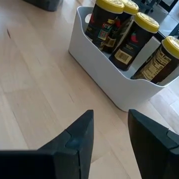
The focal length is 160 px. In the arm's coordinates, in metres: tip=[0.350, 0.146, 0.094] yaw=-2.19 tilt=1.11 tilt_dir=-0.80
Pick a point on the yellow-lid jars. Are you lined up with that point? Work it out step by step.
Yellow-lid jars: at (138, 32)
Where the gripper would land if lowered vertically: (73, 165)
Error right in the image ≈ 0.076 m
Error up in the image ≈ 0.202 m
Image right, in the arm's axes = (cos(yaw), sin(yaw)) = (cos(-2.19), sin(-2.19)) = (-0.580, -0.814)
Image up, in the arm's axes = (-sin(yaw), cos(yaw)) = (0.814, -0.580)
Move = error right × image right + error up × image up = 0.076 × (-0.580, -0.814) + 0.202 × (0.814, -0.580) = (0.120, -0.179) m
Target = tip + move = (0.350, 0.146) + (0.120, -0.179) = (0.470, -0.033) m
Length of the move = √(0.120² + (-0.179)²) = 0.216 m
Lined up (within 0.02 m)? 0.216 ≥ 0.02, so no
